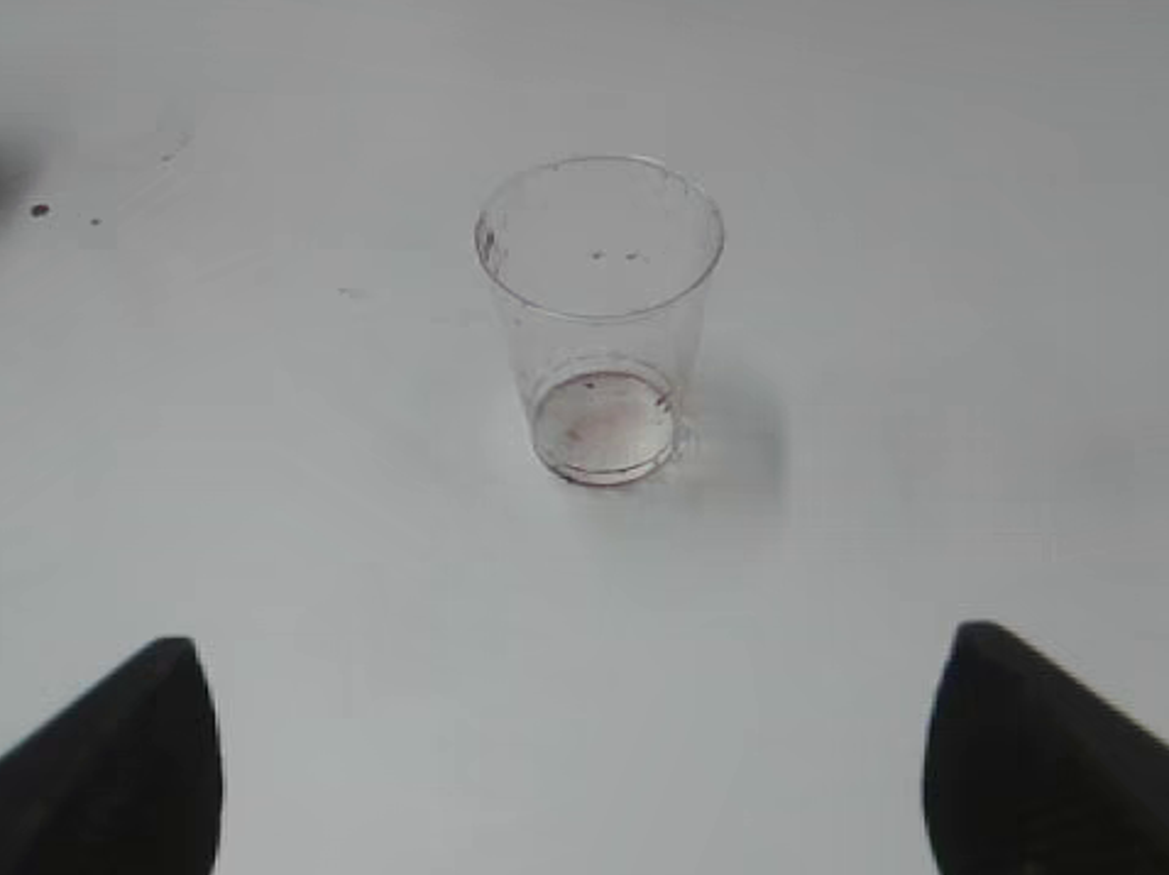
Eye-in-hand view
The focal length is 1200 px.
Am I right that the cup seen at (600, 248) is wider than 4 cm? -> yes
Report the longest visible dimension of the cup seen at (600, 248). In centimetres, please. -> 10.1 cm
